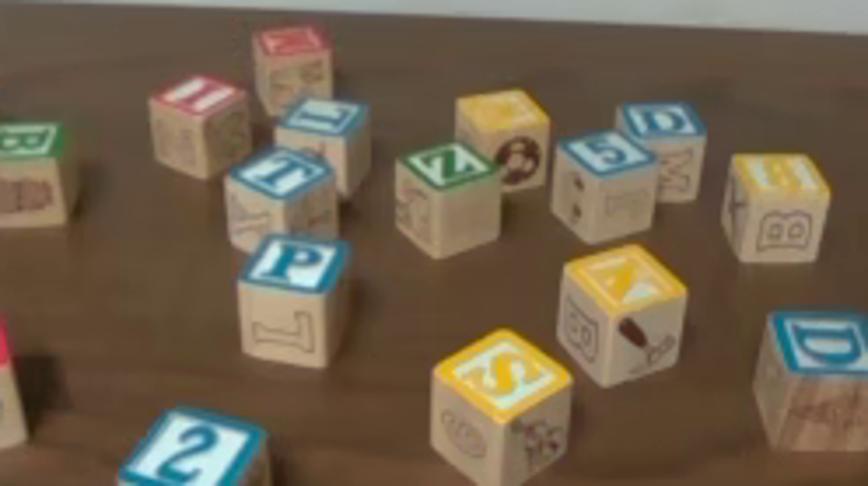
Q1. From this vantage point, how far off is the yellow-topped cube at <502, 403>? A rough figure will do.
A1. The depth is 0.31 metres.

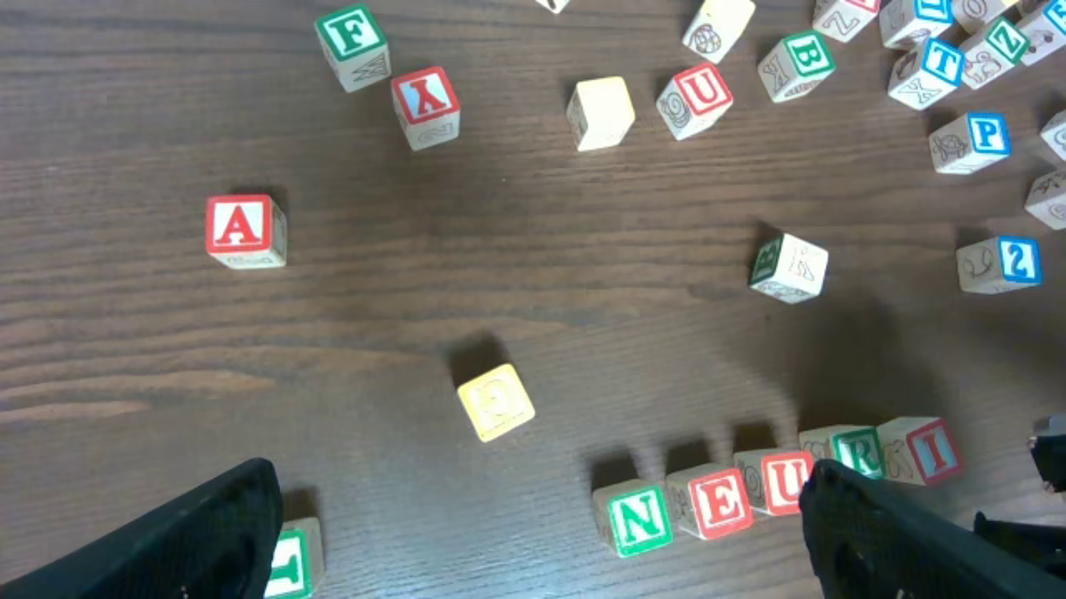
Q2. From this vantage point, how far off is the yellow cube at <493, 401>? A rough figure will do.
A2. The depth is 0.27 metres.

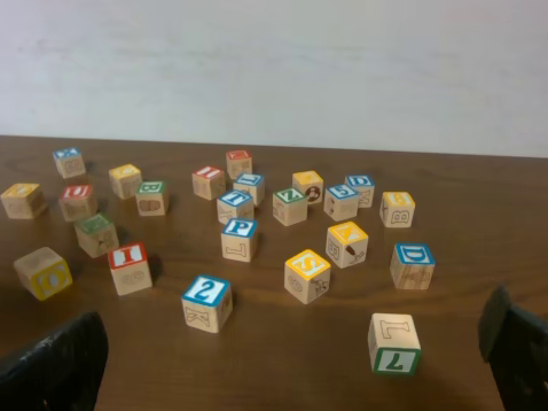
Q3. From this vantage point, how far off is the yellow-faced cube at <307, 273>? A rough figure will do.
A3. The depth is 0.31 metres.

